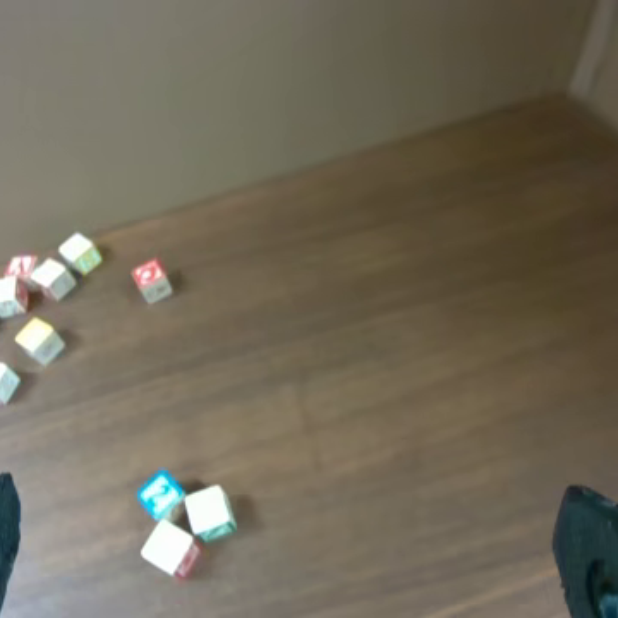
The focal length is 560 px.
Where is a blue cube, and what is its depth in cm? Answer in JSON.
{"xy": [160, 491], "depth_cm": 44.8}
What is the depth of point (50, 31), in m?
0.501
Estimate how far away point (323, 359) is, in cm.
53.8
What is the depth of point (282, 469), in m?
0.477
